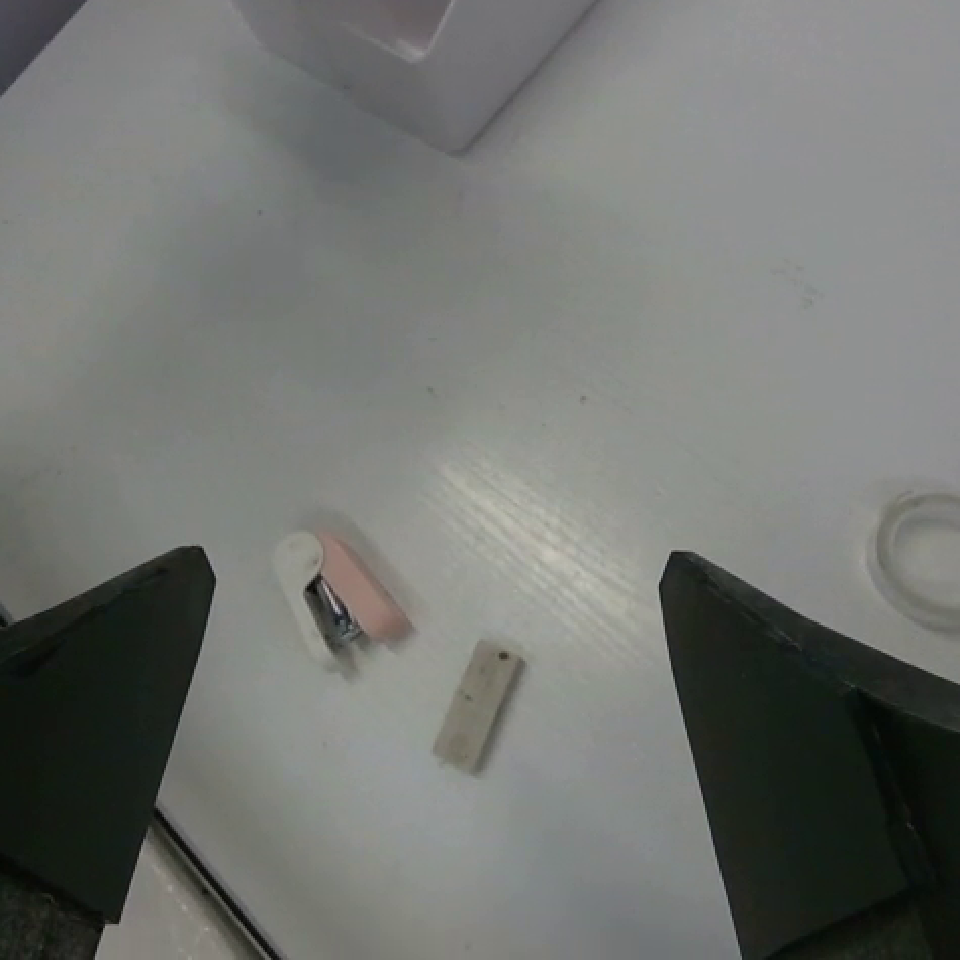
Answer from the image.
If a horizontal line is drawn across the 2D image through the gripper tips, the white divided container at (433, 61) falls above it.
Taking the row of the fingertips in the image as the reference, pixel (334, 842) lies below it.
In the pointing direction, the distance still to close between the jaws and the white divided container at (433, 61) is 316 millimetres.
